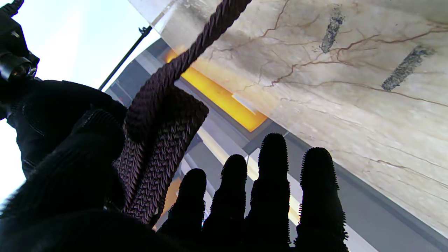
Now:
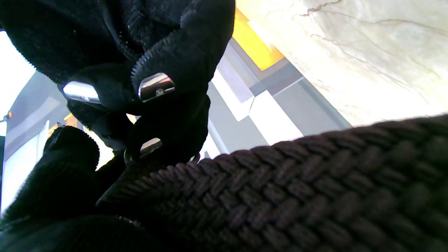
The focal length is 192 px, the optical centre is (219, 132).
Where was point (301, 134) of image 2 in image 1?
hidden
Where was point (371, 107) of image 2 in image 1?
[349, 148]
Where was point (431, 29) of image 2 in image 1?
[354, 85]
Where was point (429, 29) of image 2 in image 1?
[353, 85]
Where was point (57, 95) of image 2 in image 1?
hidden
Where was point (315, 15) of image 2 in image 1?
[278, 85]
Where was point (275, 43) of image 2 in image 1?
[257, 108]
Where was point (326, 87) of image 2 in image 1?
[308, 137]
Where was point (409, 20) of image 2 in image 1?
[338, 81]
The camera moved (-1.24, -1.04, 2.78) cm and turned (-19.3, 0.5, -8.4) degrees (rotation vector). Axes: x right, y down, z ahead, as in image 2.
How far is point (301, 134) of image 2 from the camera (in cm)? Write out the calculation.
Match in image 1: hidden, so can't triangulate
Depth by eye ≈ 40.8 cm
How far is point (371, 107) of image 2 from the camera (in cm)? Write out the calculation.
Match in image 1: (349, 148)
Lens distortion: small
With the camera's turn undone = (349, 148) rotated by (19.3, -0.5, 8.4) degrees = (349, 102)
Parallax in x = 349 − 371 = -22 px
Pixels from centre = 349 − 219 = 130 px
Depth = (focal length × move right − pixels from centre × move ahead) ÷ parallax = (192 × (-1.24) − 130 × 2.78) ÷ (-22) = (-238.08 − 361.4) ÷ (-22) = -599.48 ÷ (-22) = 27.2 cm
